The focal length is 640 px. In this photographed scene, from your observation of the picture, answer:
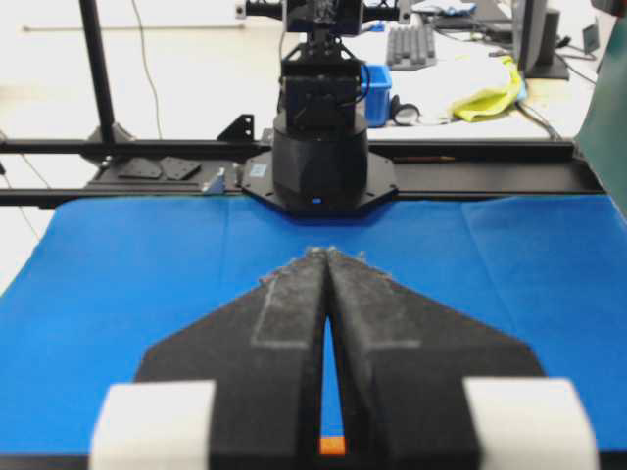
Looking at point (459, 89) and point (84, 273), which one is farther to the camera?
point (459, 89)

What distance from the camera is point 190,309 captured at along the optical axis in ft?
1.980

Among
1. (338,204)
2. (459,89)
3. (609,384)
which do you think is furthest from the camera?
(459,89)

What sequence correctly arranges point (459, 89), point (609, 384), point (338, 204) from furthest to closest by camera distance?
point (459, 89)
point (338, 204)
point (609, 384)

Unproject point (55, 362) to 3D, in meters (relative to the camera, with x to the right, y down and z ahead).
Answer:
(-0.216, 0.101, 0.541)

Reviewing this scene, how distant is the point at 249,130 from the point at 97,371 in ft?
1.486

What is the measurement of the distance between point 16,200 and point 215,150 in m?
0.265

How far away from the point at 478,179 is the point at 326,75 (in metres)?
0.291

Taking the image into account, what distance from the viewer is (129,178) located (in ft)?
2.750

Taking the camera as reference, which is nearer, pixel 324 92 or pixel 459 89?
pixel 324 92

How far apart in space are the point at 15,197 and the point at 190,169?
0.222 meters

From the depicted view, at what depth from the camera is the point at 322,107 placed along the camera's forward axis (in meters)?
0.667

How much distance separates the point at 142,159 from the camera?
2.909 feet

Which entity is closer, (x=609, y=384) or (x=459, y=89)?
(x=609, y=384)

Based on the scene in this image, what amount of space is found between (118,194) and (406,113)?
0.494m

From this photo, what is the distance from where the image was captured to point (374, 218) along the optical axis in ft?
2.478

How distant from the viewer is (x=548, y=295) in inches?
24.68

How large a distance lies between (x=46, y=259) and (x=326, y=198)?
12.27 inches

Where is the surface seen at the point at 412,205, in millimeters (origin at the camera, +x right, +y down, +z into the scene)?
(127, -48, 785)

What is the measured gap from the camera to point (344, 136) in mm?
695

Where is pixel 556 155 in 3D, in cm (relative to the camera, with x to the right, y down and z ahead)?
(34.5, -12.4, 88.9)

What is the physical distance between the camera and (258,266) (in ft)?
2.185

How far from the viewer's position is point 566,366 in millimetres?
542
